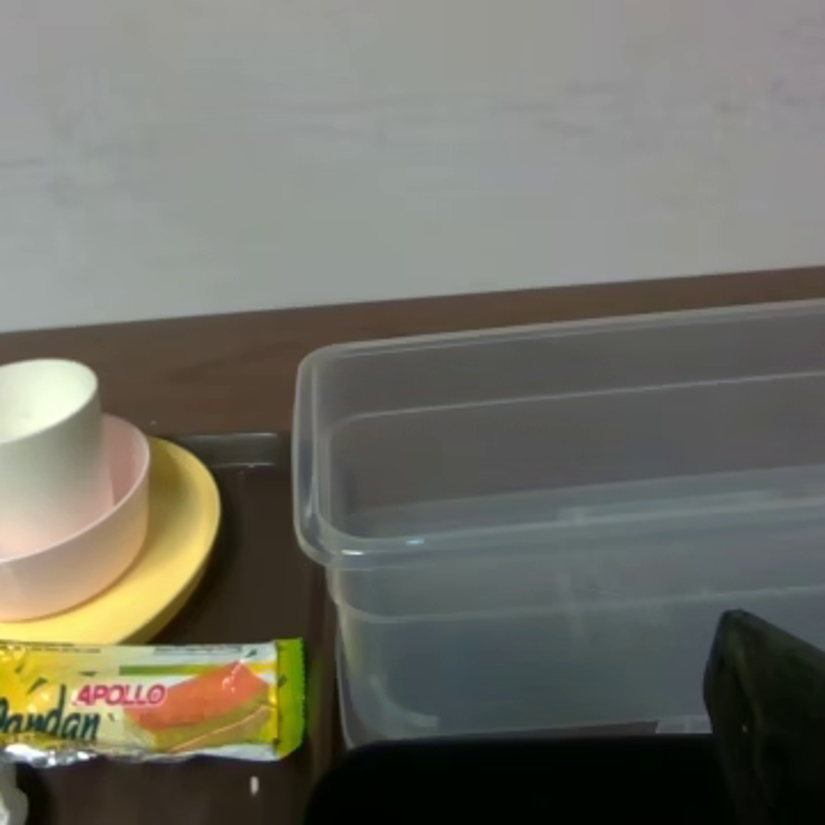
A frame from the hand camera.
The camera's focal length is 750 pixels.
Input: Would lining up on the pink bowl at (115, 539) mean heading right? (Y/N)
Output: N
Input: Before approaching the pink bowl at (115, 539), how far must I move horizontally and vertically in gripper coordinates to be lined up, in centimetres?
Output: 9.3 centimetres to the left, then 11.6 centimetres down
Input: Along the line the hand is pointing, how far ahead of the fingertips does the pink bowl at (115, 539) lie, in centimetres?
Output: approx. 20.0 centimetres
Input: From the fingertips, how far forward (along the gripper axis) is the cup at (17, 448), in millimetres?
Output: approx. 190 millimetres
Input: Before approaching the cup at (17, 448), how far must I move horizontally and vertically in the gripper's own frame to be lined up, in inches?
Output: 4.9 inches to the left, then 2.6 inches down
